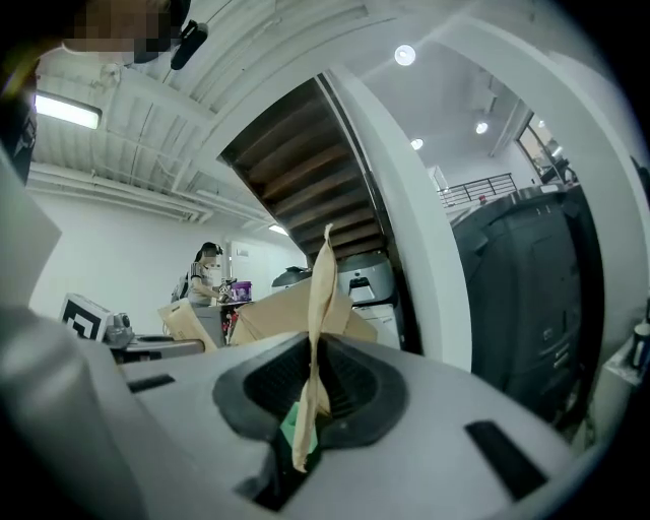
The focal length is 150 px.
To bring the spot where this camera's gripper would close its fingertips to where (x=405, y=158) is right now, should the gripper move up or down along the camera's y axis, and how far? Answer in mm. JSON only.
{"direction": "up", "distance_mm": 401}

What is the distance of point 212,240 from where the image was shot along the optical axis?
2.36 m

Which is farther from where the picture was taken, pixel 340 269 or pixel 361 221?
pixel 361 221

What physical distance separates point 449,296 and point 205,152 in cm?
208.0

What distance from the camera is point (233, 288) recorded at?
1.10 meters

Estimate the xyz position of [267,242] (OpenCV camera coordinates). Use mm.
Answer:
(-1159, -385, 3399)

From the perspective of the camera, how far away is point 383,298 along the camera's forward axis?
1.14 metres

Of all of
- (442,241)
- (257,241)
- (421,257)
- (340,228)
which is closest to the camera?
(442,241)

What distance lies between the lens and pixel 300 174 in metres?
1.53

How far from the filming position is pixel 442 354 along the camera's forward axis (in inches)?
13.26

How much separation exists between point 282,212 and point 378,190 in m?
1.41

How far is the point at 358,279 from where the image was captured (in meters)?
1.24

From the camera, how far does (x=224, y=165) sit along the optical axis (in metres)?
1.39

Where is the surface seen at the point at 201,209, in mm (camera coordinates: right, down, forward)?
(-1735, -735, 1903)

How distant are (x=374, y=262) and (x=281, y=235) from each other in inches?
117.98

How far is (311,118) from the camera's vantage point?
112.6 centimetres

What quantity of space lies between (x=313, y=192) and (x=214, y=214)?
197.9cm

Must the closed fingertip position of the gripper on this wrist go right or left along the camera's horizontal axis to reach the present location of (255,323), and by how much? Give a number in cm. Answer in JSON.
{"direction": "left", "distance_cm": 14.5}

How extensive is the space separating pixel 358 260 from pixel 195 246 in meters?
2.48

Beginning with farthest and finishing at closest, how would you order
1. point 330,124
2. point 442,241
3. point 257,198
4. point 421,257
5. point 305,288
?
point 257,198 → point 330,124 → point 305,288 → point 421,257 → point 442,241

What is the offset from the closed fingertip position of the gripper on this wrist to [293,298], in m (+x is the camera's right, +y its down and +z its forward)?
(-0.082, 0.085, 0.419)

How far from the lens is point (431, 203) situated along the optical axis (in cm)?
39.3

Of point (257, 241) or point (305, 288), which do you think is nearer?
point (305, 288)

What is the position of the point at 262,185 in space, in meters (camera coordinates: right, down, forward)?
(-0.696, -0.923, 1.749)

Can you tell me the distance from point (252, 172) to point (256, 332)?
1.83 m

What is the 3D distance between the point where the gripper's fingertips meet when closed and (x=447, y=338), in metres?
0.48

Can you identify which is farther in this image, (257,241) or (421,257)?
(257,241)
